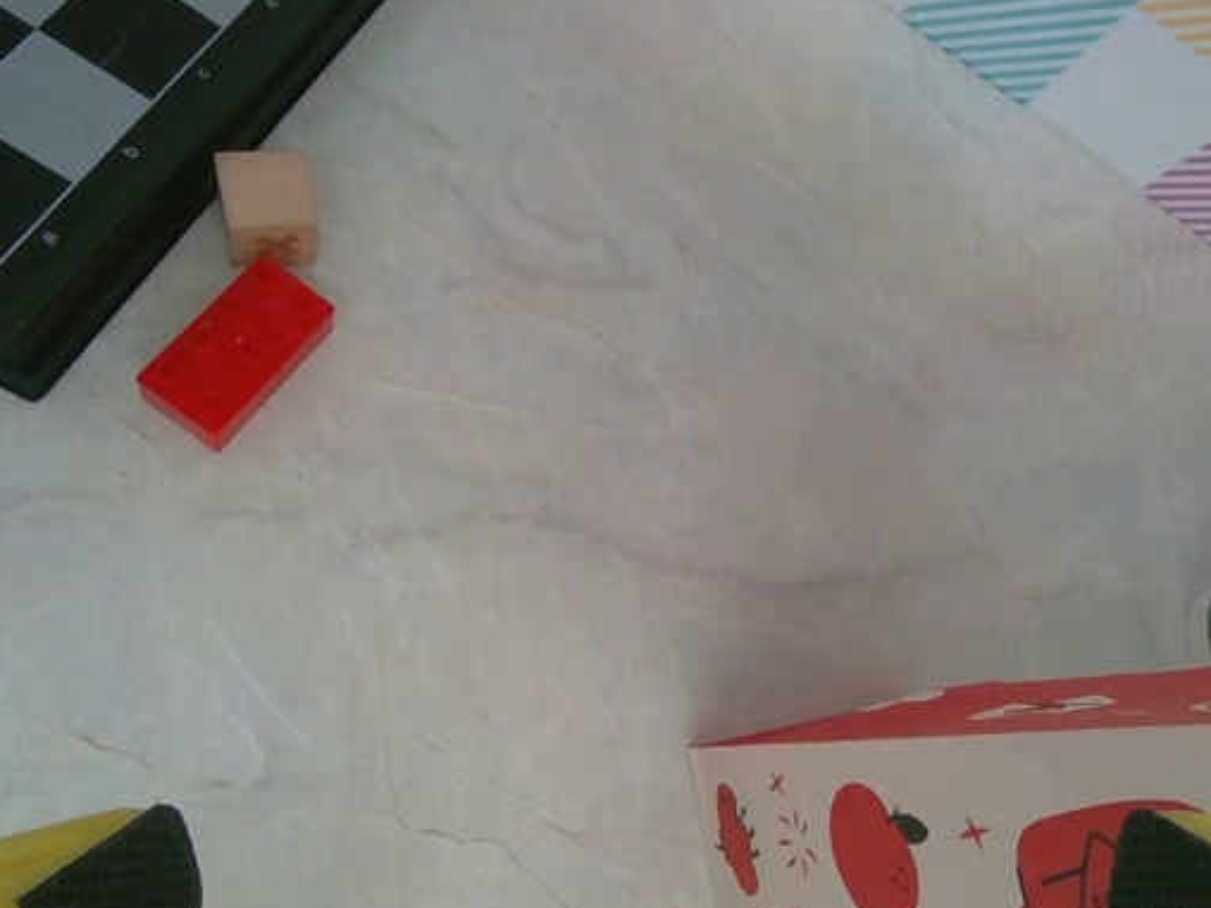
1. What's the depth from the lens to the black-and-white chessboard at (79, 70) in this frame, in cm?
30.1 centimeters
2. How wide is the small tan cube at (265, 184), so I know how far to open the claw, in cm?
3.0 centimeters
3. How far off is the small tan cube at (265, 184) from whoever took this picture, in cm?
32.4 centimeters
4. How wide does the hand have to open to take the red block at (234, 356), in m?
0.034 meters
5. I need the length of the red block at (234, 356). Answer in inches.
2.5 inches
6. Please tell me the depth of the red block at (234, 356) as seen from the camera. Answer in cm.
31.6 centimeters
